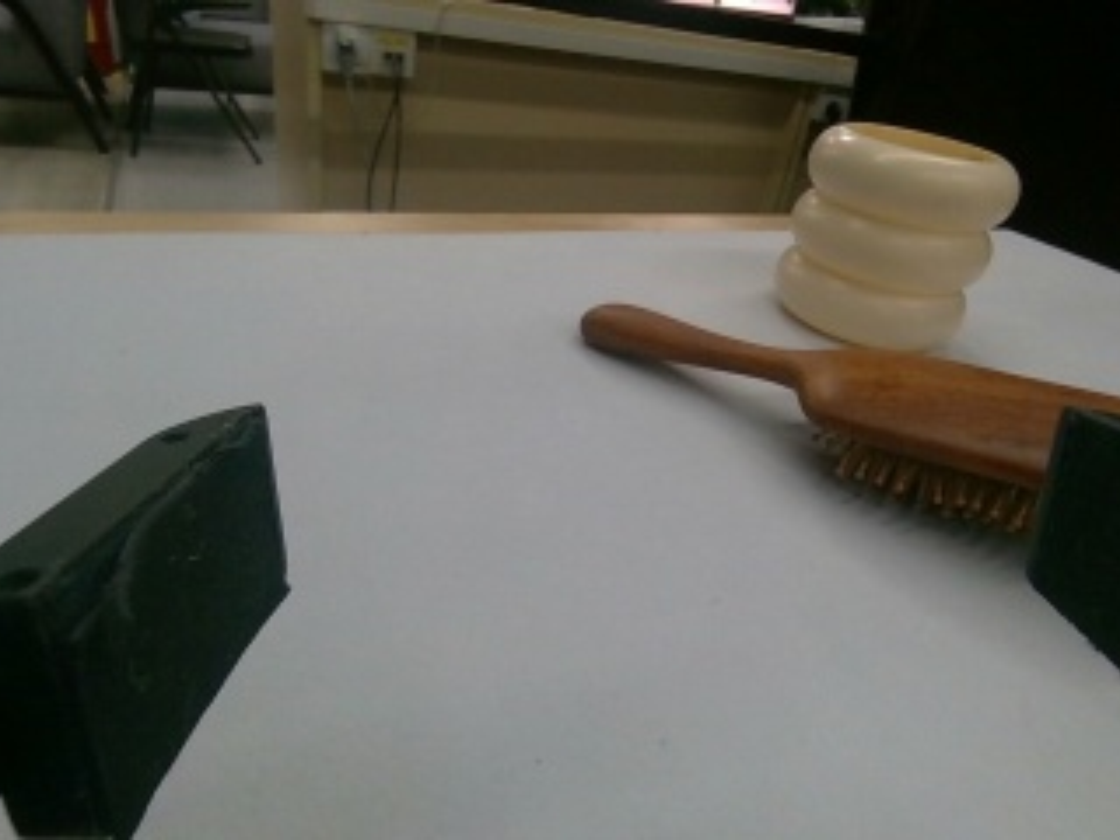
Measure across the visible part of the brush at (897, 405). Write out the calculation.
True size: about 5.0 cm
Edge pixels: (880, 489), (908, 356)
Apparent size = sqrt((908 - 880)^2 + (489 - 356)^2) = 136 px
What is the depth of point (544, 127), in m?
1.632
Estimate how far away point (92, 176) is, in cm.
258.1
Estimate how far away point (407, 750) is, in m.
0.167
